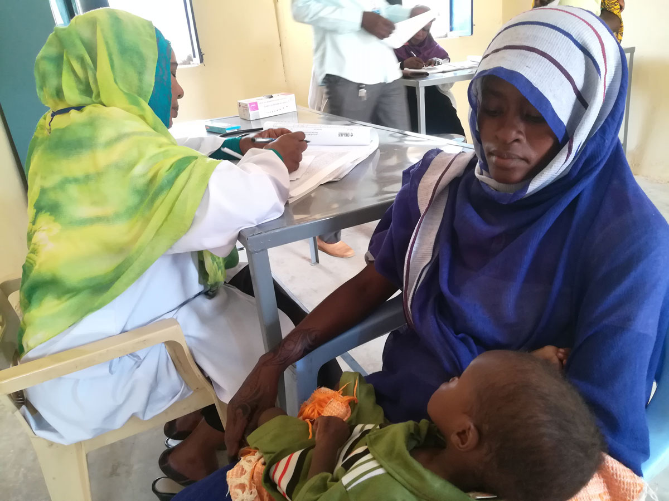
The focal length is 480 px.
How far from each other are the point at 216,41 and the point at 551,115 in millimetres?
3596

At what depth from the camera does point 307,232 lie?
0.91m

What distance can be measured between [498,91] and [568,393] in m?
0.45

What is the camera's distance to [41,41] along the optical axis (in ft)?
7.07

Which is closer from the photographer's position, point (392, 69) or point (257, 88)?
point (392, 69)

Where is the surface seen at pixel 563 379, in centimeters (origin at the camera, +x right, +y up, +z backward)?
(30, -17, -63)

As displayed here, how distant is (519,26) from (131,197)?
2.41 feet

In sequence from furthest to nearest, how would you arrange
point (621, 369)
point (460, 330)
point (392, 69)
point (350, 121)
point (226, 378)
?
point (392, 69) > point (350, 121) > point (226, 378) > point (460, 330) > point (621, 369)

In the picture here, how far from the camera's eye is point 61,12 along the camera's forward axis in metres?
2.52

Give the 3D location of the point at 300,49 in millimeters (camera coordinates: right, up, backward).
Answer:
(-286, 1676, -3961)

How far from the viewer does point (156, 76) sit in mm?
1052

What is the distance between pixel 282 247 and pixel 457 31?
10.1 ft

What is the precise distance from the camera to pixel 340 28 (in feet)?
7.57

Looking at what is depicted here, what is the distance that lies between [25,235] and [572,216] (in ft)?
7.79

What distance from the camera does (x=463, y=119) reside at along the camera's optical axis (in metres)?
4.91

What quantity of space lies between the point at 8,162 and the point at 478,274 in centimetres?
226

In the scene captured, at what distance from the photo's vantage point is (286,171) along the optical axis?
1.02m

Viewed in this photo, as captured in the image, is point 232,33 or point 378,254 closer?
point 378,254

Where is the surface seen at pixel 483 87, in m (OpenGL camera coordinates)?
(0.24, 0.26, -0.77)

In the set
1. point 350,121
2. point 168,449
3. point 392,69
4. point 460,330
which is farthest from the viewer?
point 392,69

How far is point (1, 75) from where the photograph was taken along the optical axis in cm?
210

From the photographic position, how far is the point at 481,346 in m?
0.82

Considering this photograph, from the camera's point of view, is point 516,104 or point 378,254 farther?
point 378,254
